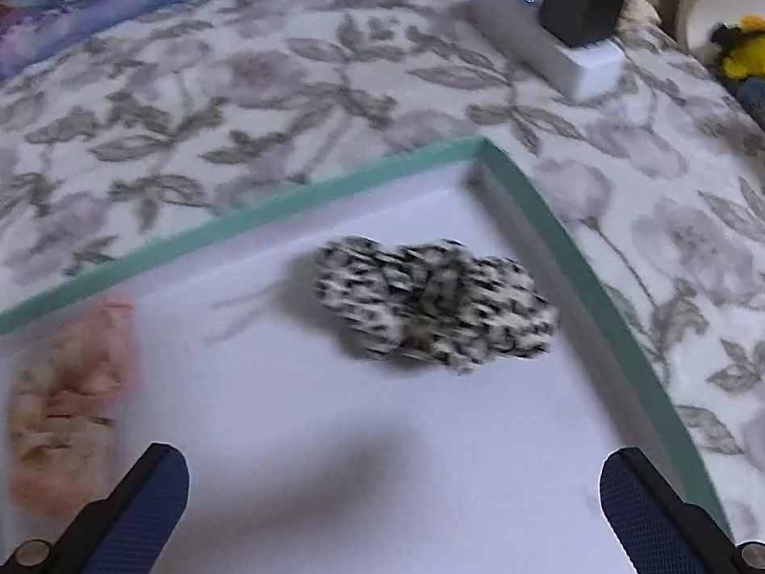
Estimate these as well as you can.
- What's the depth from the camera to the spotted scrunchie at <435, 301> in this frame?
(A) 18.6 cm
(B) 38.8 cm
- A
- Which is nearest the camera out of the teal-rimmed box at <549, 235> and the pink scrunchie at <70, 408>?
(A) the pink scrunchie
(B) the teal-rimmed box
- A
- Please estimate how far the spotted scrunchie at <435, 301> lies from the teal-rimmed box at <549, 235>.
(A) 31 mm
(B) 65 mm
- B
